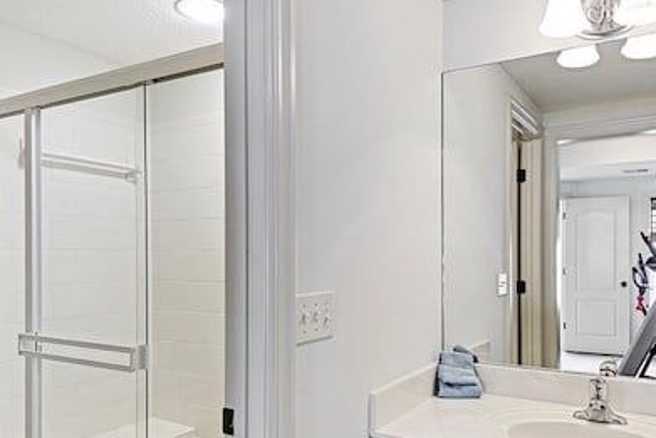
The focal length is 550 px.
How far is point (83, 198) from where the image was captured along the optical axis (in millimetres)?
2339

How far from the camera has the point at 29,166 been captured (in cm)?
233

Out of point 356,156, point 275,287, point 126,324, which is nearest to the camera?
point 275,287

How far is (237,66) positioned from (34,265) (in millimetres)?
1535

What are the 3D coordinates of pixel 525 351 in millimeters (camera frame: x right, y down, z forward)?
(677, 452, 1794)

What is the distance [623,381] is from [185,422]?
1.83m

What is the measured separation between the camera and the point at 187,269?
8.22ft

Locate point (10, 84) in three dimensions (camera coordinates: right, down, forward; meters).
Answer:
(-1.30, -0.54, 2.47)

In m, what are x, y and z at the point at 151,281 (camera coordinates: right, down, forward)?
(-0.73, 0.27, 2.37)

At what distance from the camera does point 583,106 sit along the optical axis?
5.89ft

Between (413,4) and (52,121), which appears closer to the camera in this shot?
(413,4)

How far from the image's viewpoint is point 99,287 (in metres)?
2.31

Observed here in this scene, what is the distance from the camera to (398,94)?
1697 mm

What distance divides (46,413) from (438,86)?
1.97 m

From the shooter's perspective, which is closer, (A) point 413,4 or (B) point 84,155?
(A) point 413,4

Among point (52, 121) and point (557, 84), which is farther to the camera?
point (52, 121)

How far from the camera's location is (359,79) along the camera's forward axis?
4.92 ft

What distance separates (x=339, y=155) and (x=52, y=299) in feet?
4.96

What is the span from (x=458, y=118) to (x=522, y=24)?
0.36 metres

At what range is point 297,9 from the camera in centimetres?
127

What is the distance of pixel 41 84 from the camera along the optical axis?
8.42ft

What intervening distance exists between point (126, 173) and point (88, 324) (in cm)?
62

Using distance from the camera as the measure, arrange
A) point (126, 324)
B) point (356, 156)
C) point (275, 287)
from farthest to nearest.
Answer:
point (126, 324) > point (356, 156) > point (275, 287)
